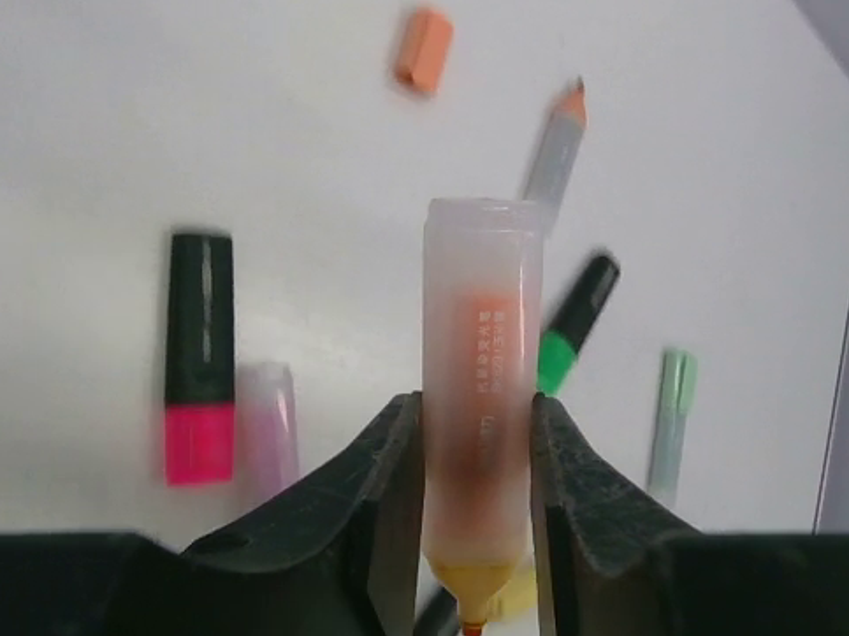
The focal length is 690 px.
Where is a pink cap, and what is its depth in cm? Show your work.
Position in the image: (197, 431)
Opposite edges: (200, 404), (200, 484)
Size in pixels = 484 - 404 = 80 px
Actual size: about 3.2 cm
Depth = focal length * actual size / size in pixels = 690 * 3.2 / 80 = 27.6 cm
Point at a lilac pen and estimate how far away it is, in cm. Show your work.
Position in the image: (264, 397)
Opposite edges: (242, 434), (295, 431)
Size in pixels = sqrt((295 - 242)^2 + (434 - 431)^2) = 53 px
Actual size: about 2.2 cm
Depth = focal length * actual size / size in pixels = 690 * 2.2 / 53 = 28.6 cm
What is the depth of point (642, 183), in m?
0.480
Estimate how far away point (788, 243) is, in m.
0.617
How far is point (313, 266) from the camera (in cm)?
32.4
